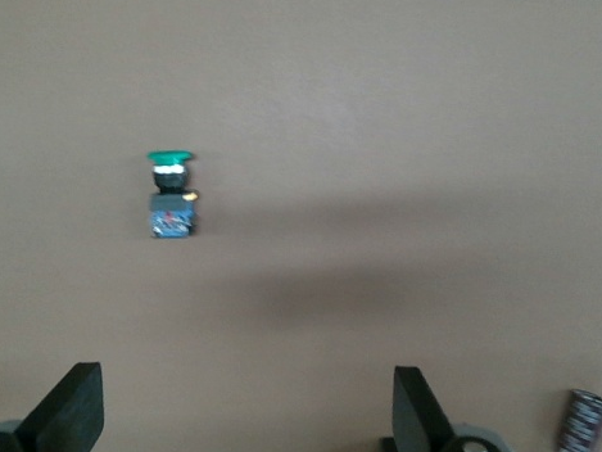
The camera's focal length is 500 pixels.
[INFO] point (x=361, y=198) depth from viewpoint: 18.1 inches
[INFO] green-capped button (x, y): (x=170, y=190)
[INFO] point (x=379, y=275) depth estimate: 18.5 inches
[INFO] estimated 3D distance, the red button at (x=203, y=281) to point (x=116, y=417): Not visible
